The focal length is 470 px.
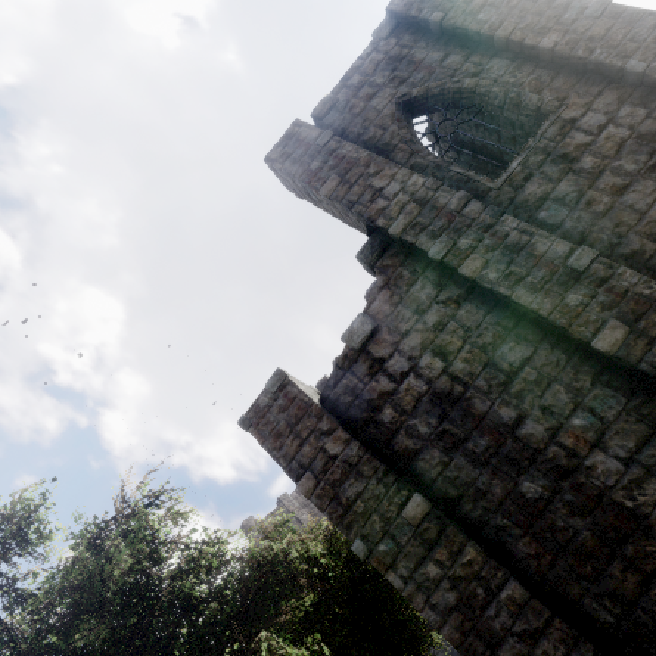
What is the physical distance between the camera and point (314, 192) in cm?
1055

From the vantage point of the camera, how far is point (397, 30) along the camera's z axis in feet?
36.8

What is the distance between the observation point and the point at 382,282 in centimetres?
926

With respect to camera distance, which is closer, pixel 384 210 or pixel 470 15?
pixel 384 210

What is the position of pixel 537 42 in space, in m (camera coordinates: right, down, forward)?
(4.13, -5.66, 9.28)

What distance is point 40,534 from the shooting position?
1074cm

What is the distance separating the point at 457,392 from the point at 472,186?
402 centimetres

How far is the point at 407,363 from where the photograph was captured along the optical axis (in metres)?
8.56

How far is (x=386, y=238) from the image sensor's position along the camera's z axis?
31.0ft

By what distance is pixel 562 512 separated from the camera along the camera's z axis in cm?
711

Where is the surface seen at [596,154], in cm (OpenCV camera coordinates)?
(476, -310, 847)

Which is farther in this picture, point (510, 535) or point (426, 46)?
point (426, 46)

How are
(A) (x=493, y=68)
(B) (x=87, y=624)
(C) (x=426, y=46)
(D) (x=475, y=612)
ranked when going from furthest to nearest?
(C) (x=426, y=46), (A) (x=493, y=68), (B) (x=87, y=624), (D) (x=475, y=612)

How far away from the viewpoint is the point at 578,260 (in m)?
7.63

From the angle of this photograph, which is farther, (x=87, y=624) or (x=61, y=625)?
(x=61, y=625)

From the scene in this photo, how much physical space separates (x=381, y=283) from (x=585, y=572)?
5.51m

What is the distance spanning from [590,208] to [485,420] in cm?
406

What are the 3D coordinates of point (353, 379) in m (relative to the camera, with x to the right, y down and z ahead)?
(0.46, 0.95, 8.88)

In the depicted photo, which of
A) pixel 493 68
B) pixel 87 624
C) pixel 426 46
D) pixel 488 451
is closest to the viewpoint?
pixel 488 451

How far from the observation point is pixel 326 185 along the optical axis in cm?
1011

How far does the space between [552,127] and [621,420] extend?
5441mm

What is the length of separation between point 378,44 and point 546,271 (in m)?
7.33

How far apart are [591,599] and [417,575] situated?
231 cm
